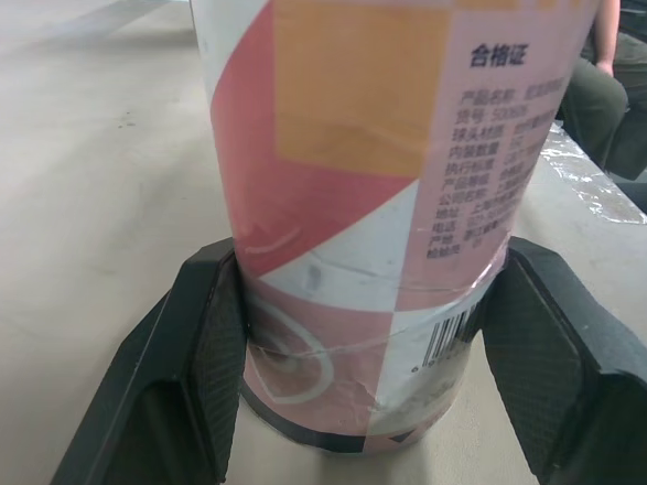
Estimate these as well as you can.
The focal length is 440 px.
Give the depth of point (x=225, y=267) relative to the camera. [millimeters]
78 mm.
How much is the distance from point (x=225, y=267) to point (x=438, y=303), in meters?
0.037 m.
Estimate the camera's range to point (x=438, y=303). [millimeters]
69 mm.
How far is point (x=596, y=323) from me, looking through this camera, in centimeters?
6.2 cm.
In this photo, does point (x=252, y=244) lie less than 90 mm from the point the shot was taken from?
Yep.
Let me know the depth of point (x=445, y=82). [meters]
0.052 m.
